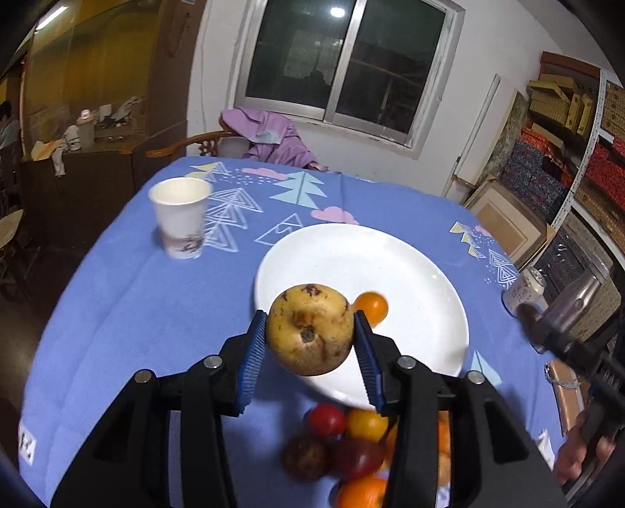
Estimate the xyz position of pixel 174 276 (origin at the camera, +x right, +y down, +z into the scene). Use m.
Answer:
(-0.157, 0.023, 0.248)

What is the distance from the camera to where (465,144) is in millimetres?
1177

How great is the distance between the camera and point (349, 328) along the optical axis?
10.4cm

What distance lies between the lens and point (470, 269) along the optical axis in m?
0.41

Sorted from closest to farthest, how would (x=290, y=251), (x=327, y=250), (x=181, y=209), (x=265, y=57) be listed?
(x=181, y=209) < (x=290, y=251) < (x=327, y=250) < (x=265, y=57)

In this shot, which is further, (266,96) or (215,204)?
(266,96)

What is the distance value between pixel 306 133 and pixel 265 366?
1288mm

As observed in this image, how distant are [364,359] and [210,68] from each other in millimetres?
1428

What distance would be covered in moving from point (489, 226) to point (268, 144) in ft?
4.34

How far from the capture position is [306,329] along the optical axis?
10.1 centimetres

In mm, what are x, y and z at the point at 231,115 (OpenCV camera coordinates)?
(-342, -626, 892)

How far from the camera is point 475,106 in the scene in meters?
0.99

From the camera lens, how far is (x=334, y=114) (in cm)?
122.7

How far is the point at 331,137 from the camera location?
1.24 m

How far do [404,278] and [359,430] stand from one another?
224 millimetres

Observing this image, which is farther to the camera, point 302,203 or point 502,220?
point 502,220

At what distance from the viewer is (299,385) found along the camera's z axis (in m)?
0.20
